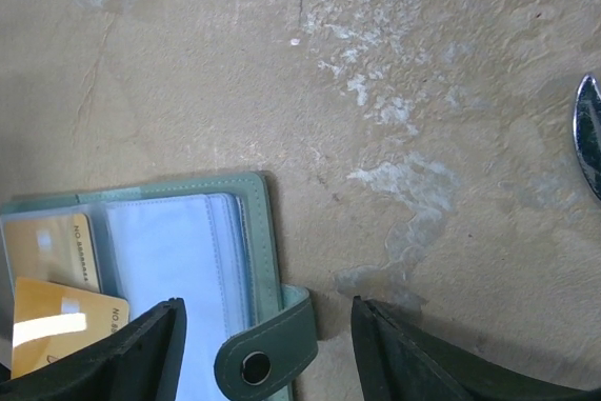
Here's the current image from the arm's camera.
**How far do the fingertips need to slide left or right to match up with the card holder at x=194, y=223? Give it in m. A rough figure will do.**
0.03 m to the left, more or less.

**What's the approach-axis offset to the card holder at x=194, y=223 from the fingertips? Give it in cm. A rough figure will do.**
The card holder at x=194, y=223 is 4 cm ahead.

